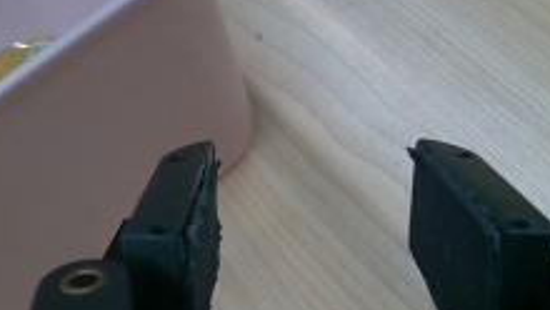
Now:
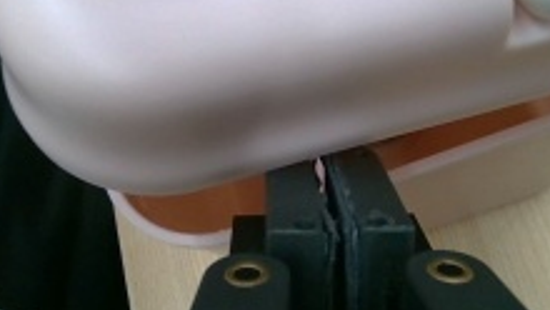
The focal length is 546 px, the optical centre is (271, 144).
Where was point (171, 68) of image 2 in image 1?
out of view
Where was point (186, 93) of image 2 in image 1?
out of view
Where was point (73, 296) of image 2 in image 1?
out of view
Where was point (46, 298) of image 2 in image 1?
out of view
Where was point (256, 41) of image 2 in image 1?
out of view
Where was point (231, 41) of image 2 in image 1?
out of view
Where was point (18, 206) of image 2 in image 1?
out of view
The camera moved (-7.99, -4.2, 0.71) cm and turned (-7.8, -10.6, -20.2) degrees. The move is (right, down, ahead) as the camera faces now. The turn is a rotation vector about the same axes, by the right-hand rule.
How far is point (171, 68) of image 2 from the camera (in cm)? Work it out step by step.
Match in image 1: out of view, so can't triangulate
Depth ≈ 6.7 cm
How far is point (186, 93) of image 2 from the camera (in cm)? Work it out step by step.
Match in image 1: out of view, so can't triangulate
Depth ≈ 6.9 cm
